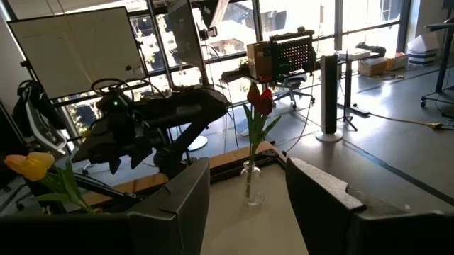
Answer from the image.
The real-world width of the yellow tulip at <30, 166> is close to 0.049 metres.
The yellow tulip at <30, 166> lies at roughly 0.432 metres from the camera.
